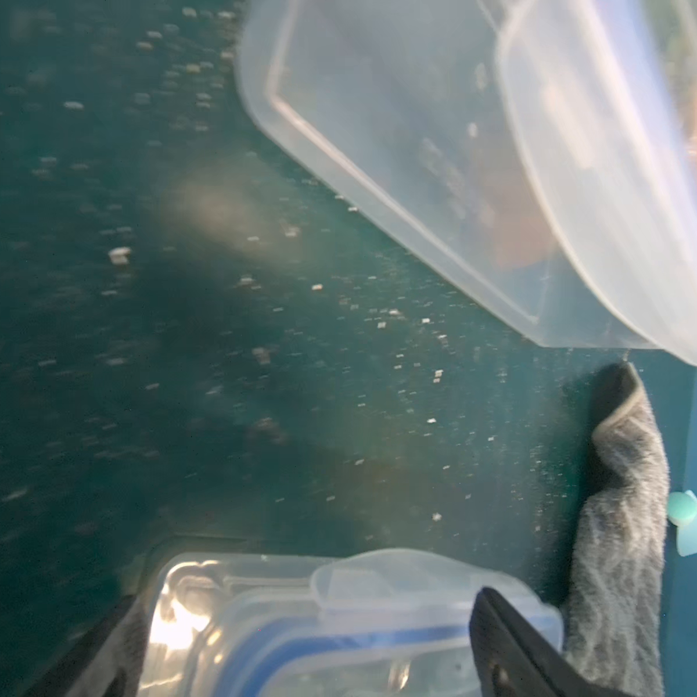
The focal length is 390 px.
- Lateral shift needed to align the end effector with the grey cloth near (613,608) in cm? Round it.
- Approximately 20 cm to the right.
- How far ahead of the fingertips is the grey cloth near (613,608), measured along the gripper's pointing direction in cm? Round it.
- 10 cm.
